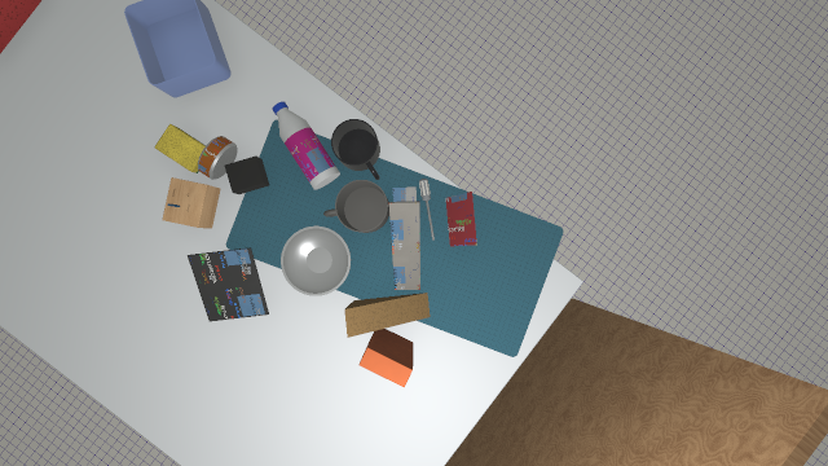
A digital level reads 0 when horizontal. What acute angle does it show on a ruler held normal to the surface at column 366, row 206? 90 deg
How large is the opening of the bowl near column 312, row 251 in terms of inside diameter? 12.9cm
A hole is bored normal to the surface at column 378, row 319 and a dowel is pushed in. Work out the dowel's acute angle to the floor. 46 deg
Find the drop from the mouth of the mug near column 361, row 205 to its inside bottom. 10.7cm
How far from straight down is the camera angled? 1 deg
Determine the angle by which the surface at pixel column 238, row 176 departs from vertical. 90 deg
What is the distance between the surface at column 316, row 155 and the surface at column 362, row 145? 10.7cm
